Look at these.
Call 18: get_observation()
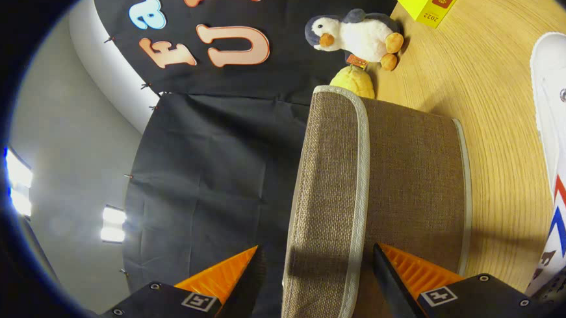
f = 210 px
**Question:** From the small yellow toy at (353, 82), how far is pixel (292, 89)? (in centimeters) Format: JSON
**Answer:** {"value_cm": 65.1}

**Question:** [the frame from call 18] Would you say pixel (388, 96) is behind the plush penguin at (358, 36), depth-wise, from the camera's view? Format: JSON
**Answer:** {"value": true}

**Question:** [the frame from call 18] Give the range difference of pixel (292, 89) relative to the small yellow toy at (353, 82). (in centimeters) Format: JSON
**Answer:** {"value_cm": 60.7}

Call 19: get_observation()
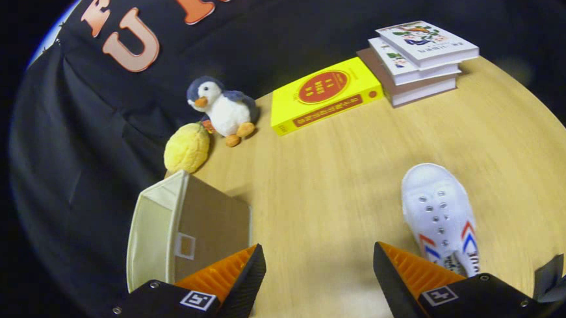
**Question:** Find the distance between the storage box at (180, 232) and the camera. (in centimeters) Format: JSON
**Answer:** {"value_cm": 24.6}

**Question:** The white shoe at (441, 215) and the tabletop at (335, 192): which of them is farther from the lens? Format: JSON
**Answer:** {"value": "tabletop"}

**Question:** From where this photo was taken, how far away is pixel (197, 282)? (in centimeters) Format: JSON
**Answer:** {"value_cm": 9.0}

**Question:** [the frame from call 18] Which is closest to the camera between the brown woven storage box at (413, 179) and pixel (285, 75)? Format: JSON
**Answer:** {"value": "brown woven storage box at (413, 179)"}

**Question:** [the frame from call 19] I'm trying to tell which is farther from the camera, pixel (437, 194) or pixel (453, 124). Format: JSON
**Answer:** {"value": "pixel (453, 124)"}

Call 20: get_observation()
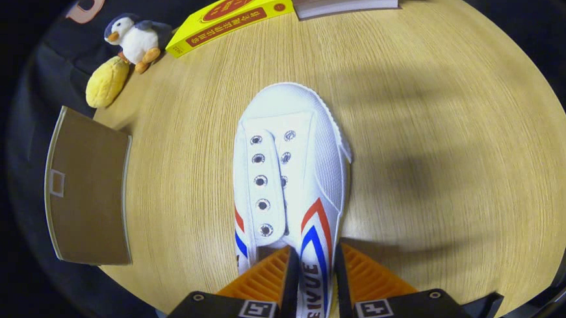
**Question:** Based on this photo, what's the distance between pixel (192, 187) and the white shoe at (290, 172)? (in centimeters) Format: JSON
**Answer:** {"value_cm": 13.4}

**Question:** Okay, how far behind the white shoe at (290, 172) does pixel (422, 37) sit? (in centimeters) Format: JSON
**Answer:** {"value_cm": 3.8}

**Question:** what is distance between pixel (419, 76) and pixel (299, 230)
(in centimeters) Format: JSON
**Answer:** {"value_cm": 19.8}

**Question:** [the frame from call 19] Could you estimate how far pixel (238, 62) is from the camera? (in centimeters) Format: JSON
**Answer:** {"value_cm": 66.8}

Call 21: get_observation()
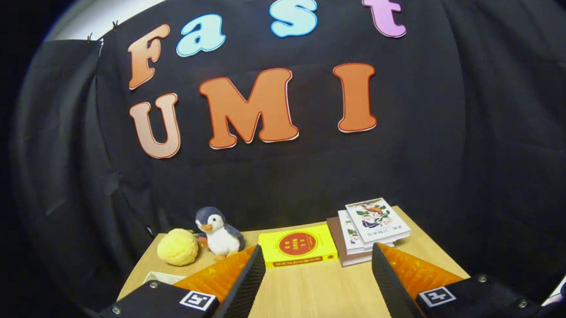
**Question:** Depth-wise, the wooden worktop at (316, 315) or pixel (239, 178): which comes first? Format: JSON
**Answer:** {"value": "wooden worktop at (316, 315)"}

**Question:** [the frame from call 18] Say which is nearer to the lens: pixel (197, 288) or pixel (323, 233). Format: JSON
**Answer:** {"value": "pixel (197, 288)"}

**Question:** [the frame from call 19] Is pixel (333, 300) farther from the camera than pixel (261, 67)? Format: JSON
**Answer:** {"value": false}

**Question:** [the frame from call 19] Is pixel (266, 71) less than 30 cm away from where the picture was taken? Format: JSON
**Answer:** {"value": false}

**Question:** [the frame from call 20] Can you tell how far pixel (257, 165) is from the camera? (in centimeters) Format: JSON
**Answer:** {"value_cm": 15.3}

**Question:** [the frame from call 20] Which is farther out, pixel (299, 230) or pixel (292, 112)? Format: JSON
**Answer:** {"value": "pixel (292, 112)"}

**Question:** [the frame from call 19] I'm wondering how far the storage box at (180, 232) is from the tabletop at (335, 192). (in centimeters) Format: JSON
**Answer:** {"value_cm": 24.5}

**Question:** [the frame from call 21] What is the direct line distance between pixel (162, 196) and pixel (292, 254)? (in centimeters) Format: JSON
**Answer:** {"value_cm": 74.8}

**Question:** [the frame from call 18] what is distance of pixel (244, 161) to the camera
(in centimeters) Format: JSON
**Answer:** {"value_cm": 108.6}

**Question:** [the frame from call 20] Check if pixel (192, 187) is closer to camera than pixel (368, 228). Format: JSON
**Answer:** {"value": false}

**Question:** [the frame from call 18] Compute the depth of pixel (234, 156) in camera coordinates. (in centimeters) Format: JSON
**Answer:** {"value_cm": 109.9}

